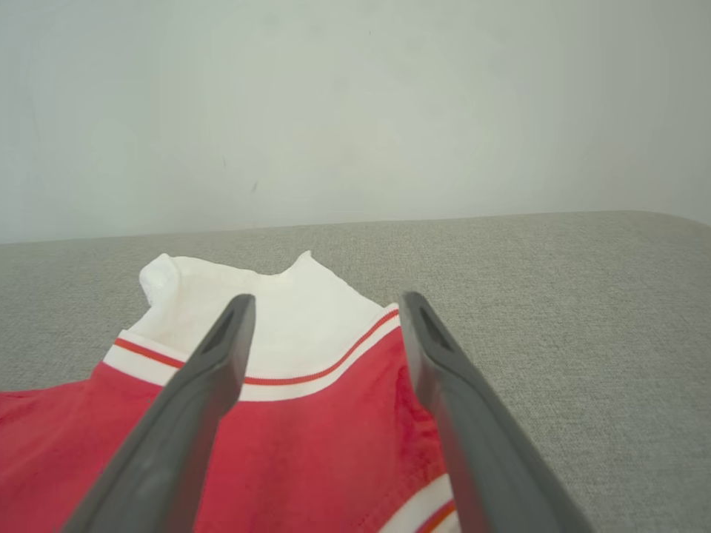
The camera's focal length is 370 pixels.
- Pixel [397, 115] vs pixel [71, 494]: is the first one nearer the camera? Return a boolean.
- false
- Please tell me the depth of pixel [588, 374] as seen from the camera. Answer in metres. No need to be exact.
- I'd say 0.18 m.
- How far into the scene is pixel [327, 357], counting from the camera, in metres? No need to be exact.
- Depth: 0.19 m.
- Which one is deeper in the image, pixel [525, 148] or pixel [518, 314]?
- Pixel [525, 148] is the more distant one.
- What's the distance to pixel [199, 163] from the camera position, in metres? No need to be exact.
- Maybe 0.48 m.
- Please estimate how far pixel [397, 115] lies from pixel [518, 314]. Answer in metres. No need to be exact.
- 0.32 m
